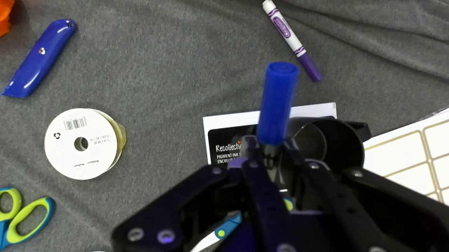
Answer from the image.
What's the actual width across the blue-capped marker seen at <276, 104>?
17mm
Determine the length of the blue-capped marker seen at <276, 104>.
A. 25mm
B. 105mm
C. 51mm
C
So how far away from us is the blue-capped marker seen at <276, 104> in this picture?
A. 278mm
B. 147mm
B
